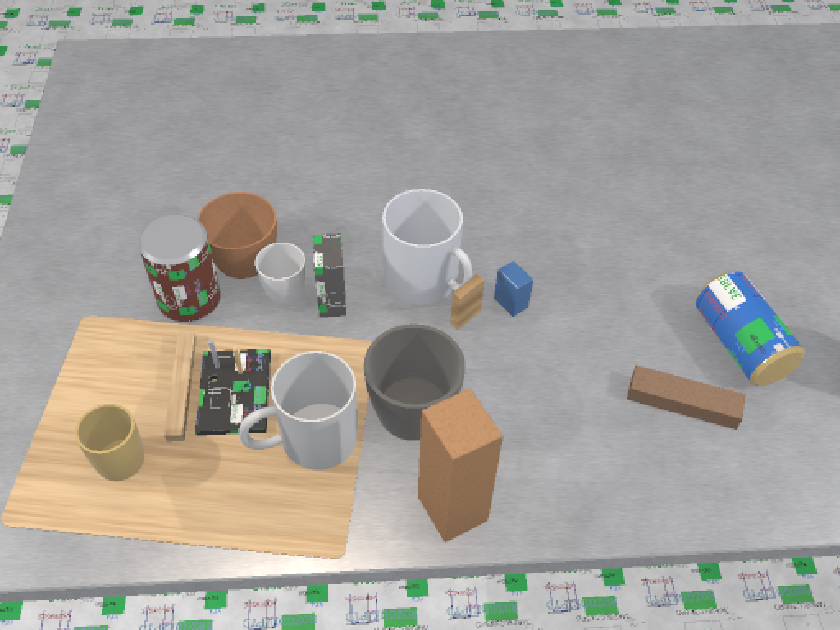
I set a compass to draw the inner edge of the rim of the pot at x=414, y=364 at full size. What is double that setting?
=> 9 cm
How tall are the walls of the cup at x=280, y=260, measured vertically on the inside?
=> 5 cm
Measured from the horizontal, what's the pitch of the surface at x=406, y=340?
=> 85°
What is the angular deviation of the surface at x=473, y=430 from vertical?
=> 90°
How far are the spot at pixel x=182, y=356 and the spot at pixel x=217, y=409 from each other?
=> 8 cm
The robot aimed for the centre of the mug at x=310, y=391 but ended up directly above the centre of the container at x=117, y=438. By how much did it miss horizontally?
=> 21 cm
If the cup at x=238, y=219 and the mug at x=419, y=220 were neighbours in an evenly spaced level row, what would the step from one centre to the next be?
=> 22 cm
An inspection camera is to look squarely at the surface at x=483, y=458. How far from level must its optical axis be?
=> 0°
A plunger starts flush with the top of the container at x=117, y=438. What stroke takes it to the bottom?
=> 6 cm
